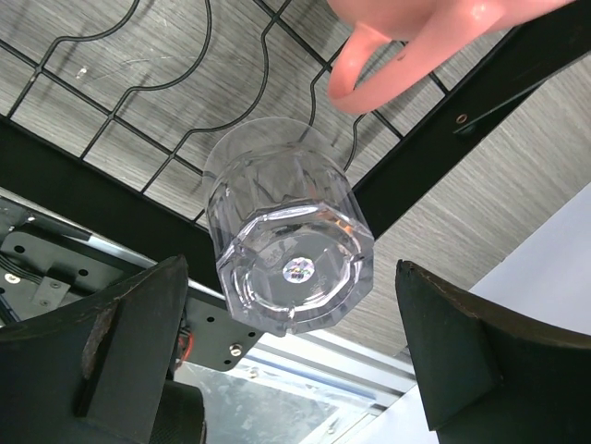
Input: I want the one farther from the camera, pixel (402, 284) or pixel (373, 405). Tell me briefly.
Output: Of pixel (402, 284) and pixel (373, 405), the more remote from the camera is pixel (373, 405).
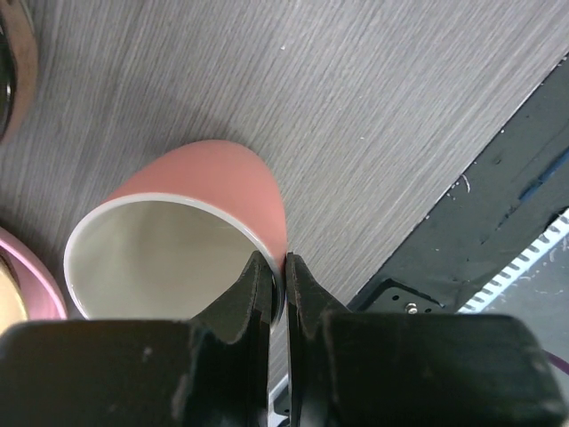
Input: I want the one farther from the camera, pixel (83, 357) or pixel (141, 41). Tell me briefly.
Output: Of pixel (83, 357) and pixel (141, 41), the more remote from the camera is pixel (141, 41).
